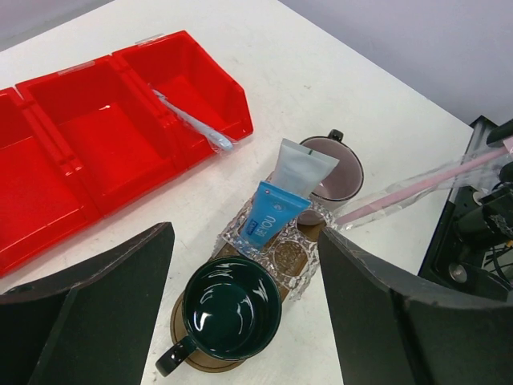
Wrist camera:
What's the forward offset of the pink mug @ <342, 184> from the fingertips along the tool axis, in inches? ~7.4 inches
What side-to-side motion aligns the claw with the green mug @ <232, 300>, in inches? 0.8 inches to the left
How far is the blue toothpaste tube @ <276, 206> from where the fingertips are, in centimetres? ~12.8 centimetres
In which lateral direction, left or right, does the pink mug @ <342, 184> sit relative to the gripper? right
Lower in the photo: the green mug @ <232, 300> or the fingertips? the green mug @ <232, 300>
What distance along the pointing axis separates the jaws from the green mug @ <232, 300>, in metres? ~0.047 metres
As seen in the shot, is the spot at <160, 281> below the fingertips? yes
